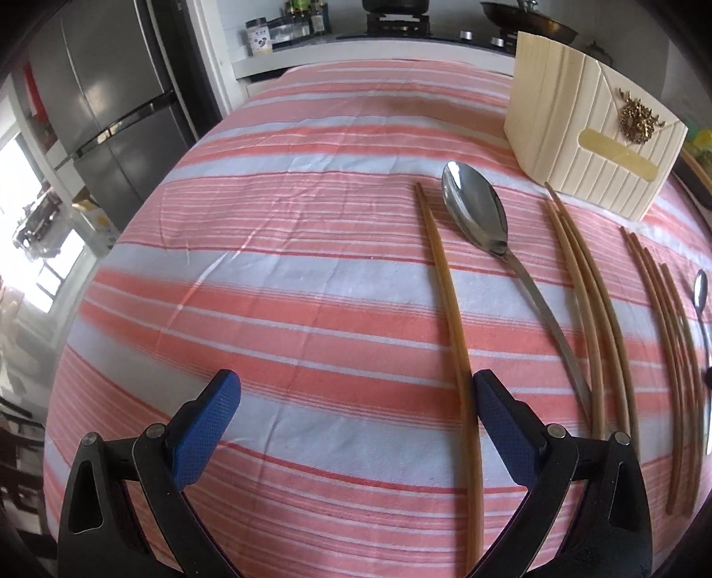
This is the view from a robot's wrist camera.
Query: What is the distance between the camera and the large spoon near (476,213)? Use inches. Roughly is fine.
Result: 6 in
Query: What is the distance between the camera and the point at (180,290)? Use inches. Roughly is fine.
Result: 6 in
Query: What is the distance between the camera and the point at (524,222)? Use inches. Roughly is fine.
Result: 6 in
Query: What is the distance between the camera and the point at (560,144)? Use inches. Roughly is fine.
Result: 5 in
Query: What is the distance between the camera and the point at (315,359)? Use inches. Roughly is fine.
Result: 5 in
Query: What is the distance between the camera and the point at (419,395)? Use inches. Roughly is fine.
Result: 4 in
